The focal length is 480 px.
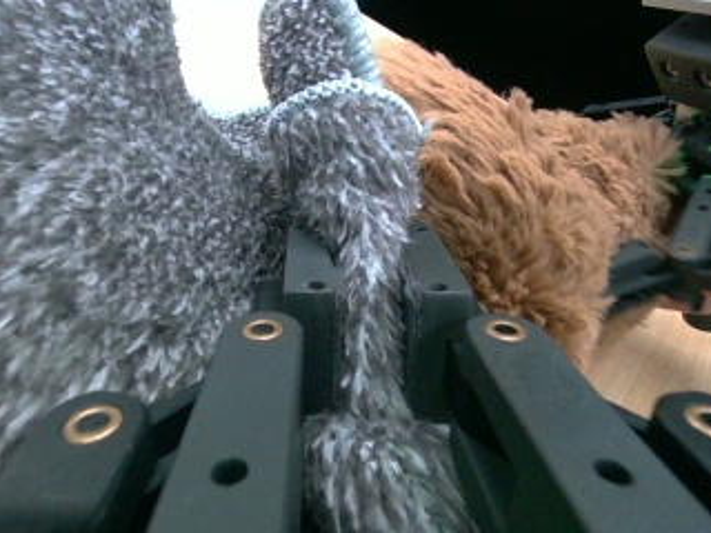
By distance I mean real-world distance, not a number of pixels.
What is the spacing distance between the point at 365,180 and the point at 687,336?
0.30 metres

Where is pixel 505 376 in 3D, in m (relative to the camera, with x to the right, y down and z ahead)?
(0.020, 0.015, 0.067)

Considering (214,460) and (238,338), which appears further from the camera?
(238,338)

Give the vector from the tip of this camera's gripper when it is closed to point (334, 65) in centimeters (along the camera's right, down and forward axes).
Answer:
(-0.4, -4.5, 1.1)

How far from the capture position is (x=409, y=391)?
87mm

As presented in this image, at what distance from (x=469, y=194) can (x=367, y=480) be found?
10.3cm

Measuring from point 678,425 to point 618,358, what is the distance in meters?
0.25

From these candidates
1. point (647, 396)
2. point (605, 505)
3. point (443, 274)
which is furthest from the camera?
point (647, 396)

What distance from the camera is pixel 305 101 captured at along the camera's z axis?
4.25 inches

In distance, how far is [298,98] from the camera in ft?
0.36

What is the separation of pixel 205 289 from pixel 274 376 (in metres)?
0.05

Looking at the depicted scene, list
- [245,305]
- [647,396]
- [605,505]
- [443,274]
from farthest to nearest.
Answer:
[647,396] → [245,305] → [443,274] → [605,505]

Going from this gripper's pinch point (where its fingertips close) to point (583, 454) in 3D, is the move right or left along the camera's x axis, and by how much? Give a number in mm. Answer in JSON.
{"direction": "right", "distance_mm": 27}

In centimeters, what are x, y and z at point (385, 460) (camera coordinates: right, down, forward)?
(0.5, 3.1, 7.7)

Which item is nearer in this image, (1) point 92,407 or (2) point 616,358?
(1) point 92,407

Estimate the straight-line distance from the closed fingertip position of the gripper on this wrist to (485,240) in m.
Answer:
0.06

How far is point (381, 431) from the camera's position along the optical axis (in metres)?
0.08

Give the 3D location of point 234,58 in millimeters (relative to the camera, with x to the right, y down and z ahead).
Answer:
(-100, -172, 392)

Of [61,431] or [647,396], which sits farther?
[647,396]

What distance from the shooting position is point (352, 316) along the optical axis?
8.9 centimetres

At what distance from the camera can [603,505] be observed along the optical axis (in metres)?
0.05

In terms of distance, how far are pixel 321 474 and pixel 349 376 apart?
0.056 feet

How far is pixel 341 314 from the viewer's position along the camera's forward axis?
89mm

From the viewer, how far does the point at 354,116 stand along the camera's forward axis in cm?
10.5

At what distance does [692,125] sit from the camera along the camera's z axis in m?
0.20

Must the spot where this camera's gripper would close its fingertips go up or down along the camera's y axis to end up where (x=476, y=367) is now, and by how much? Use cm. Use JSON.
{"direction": "down", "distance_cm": 1.9}
